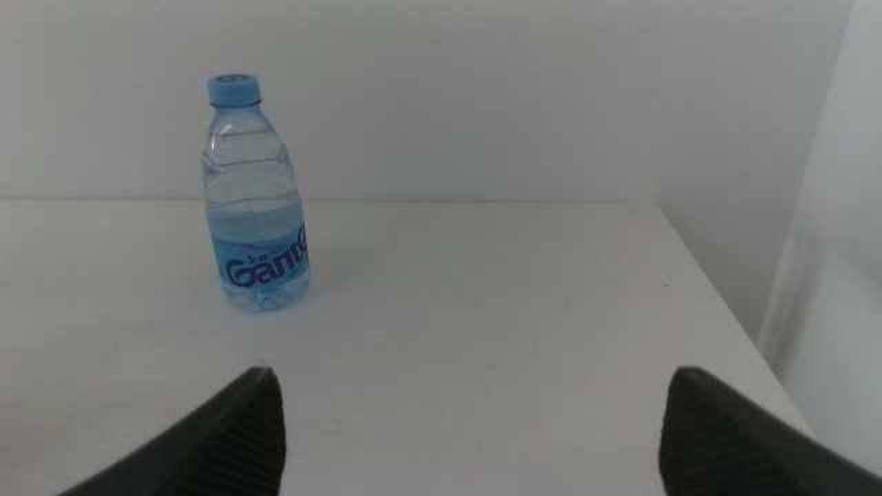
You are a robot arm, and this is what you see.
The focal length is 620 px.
In the gripper's forward direction, the gap from the tips to the bottle measures 30.6 centimetres.
To grasp the bottle, the jaws have to slide left.
